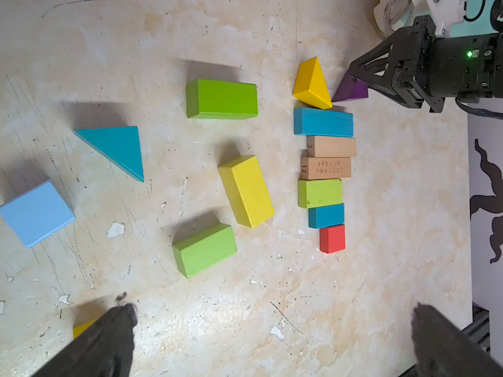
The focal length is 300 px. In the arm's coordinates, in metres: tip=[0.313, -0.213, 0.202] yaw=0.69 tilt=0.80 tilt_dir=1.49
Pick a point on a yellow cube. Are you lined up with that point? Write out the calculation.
Yellow cube: at (242, 175)
Spot straight below the gripper: (136, 235)
Gap right in the picture ≈ 0.085 m
Gap up in the picture ≈ 0.048 m
Picture right, in the arm's axes = (cos(yaw), sin(yaw)) = (cos(0.69), sin(0.69)) = (0.771, 0.637)
Picture up, in the arm's axes = (-sin(yaw), cos(yaw)) = (-0.637, 0.771)
Move = gap right × picture right + gap up × picture up = 0.085 × (0.771, 0.637) + 0.048 × (-0.637, 0.771) = (0.035, 0.091) m
Target = tip + move = (0.313, -0.213) + (0.035, 0.091) = (0.348, -0.122) m
Distance to move = √(0.035² + 0.091²) = 0.097 m
Lined up (within 0.02 m)? 0.097 ≥ 0.02, so no
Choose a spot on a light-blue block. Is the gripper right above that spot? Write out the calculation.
Light-blue block: at (38, 212)
Spot straight below the gripper: (136, 235)
Gap right in the picture ≈ -0.065 m
Gap up in the picture ≈ 0.025 m
Picture right, in the arm's axes = (cos(yaw), sin(yaw)) = (cos(0.69), sin(0.69)) = (0.771, 0.637)
Picture up, in the arm's axes = (-sin(yaw), cos(yaw)) = (-0.637, 0.771)
Move = gap right × picture right + gap up × picture up = -0.065 × (0.771, 0.637) + 0.025 × (-0.637, 0.771) = (-0.066, -0.022) m
Target = tip + move = (0.313, -0.213) + (-0.066, -0.022) = (0.247, -0.235) m
Distance to move = √((-0.066)² + (-0.022)²) = 0.070 m
Lined up (within 0.02 m)? 0.070 ≥ 0.02, so no
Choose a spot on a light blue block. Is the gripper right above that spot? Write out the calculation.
Light blue block: at (315, 121)
Spot straight below the gripper: (136, 235)
Gap right in the picture ≈ 0.192 m
Gap up in the picture ≈ 0.107 m
Picture right, in the arm's axes = (cos(yaw), sin(yaw)) = (cos(0.69), sin(0.69)) = (0.771, 0.637)
Picture up, in the arm's axes = (-sin(yaw), cos(yaw)) = (-0.637, 0.771)
Move = gap right × picture right + gap up × picture up = 0.192 × (0.771, 0.637) + 0.107 × (-0.637, 0.771) = (0.080, 0.205) m
Target = tip + move = (0.313, -0.213) + (0.080, 0.205) = (0.393, -0.008) m
Distance to move = √(0.080² + 0.205²) = 0.220 m
Lined up (within 0.02 m)? 0.220 ≥ 0.02, so no
